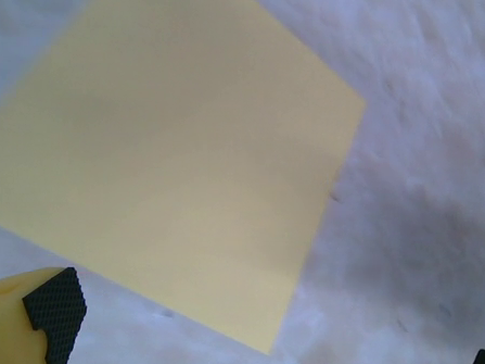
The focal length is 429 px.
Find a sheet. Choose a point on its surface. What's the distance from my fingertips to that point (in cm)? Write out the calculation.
Where the fingertips would meet: at (290, 291), depth ≈ 9.4 cm
Sheet: at (159, 133), depth ≈ 23.2 cm
Forward = object depth − fingertip depth = 23.2 − 9.4 = 13.8 cm
Right of the fingertips ≈ -7.0 cm
Down from the fingertips ≈ -3.6 cm
Straight-line distance = √(forward² + right² + down²) = √(13.8² + (-7.0)² + (-3.6)²) = 15.9 cm
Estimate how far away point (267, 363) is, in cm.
24.6
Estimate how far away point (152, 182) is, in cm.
22.6
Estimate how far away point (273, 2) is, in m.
0.294
